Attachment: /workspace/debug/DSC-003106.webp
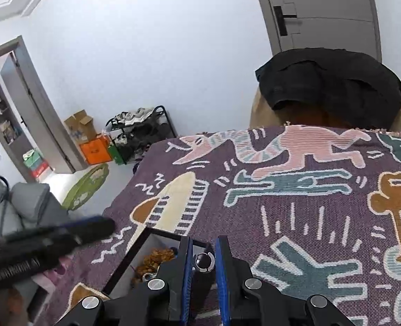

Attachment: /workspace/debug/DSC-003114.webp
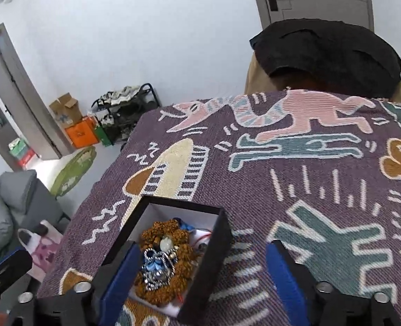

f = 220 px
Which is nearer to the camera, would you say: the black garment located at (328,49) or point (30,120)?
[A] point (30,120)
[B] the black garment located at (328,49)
B
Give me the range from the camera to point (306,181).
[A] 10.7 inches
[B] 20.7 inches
A
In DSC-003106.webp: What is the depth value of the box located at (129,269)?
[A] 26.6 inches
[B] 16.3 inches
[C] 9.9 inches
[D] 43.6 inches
C
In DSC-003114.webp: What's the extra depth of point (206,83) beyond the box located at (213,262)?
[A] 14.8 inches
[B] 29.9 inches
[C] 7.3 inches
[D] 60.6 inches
D
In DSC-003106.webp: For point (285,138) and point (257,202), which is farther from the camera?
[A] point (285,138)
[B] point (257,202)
A
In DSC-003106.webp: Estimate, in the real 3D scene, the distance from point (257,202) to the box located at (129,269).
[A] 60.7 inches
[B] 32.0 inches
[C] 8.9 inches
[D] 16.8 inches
C
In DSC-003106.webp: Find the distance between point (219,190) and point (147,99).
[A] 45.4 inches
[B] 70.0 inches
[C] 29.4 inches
B
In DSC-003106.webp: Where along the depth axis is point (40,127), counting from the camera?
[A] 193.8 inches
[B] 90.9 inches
B
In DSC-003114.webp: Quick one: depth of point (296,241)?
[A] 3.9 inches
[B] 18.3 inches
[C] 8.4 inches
C
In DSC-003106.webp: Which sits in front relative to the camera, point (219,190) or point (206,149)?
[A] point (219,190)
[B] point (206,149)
A
